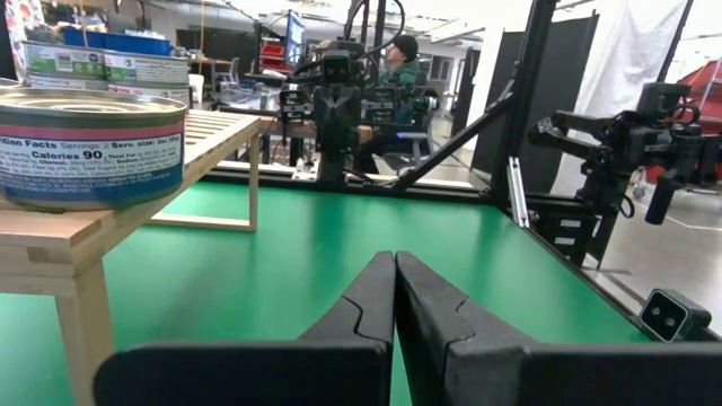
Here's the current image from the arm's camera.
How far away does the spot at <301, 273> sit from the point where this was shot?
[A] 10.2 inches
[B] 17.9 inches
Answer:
B
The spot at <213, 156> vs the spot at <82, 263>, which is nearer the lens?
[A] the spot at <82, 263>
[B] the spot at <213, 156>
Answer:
A
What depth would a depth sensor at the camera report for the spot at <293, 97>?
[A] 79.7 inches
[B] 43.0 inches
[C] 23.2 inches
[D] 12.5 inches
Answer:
C
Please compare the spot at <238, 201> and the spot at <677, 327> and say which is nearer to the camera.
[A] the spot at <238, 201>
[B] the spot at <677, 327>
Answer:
B
